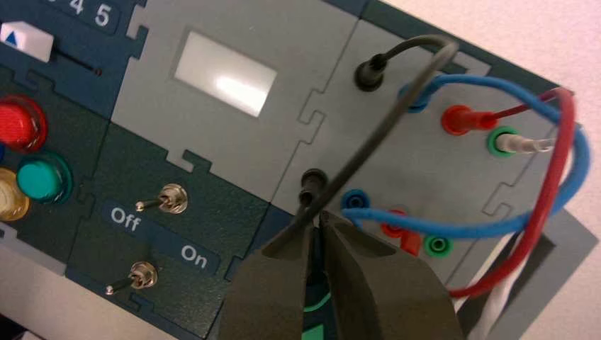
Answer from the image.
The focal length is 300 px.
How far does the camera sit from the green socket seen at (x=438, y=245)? 15.2 cm.
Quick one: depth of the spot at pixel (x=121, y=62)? 15.7 cm.
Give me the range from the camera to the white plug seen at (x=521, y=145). 12.3 cm.
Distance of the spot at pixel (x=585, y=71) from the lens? 13.3 cm.
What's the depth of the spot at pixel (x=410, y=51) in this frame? 13.7 cm.
